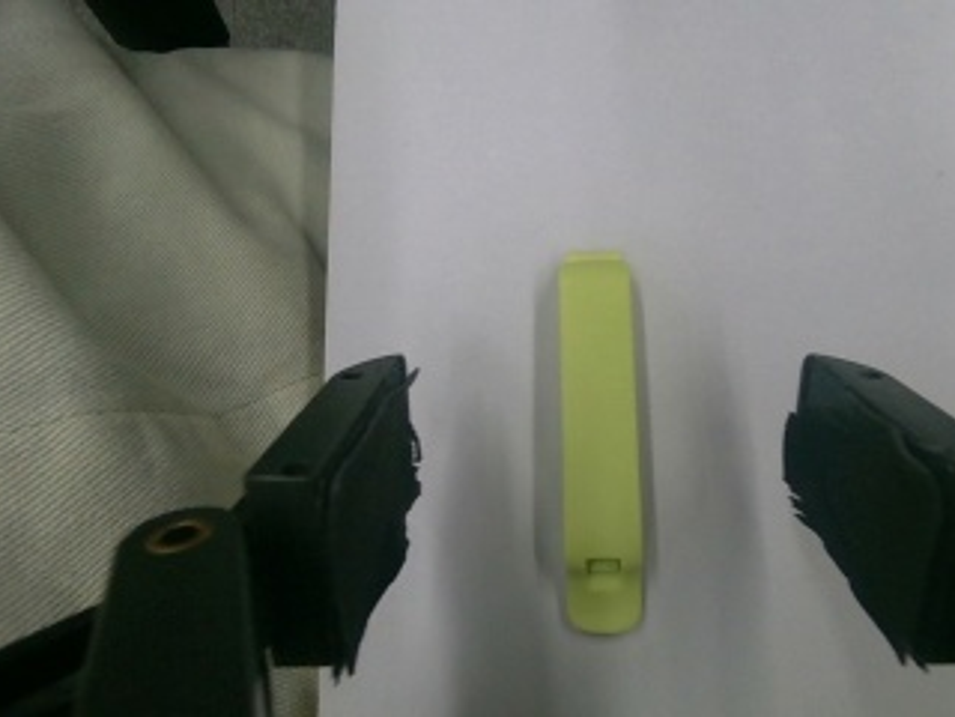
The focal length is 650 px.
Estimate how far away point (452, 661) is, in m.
0.12
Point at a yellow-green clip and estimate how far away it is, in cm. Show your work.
Position in the image: (601, 440)
Edges: (596, 251), (607, 634)
Apparent size = √((607 − 596)² + (634 − 251)²) = 383 px
Physical size ≈ 6.8 cm
Distance = focal length × physical size / apparent size = 650 × 6.8 / 383 = 11.5 cm
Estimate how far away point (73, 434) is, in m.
0.12
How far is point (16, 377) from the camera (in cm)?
11.4
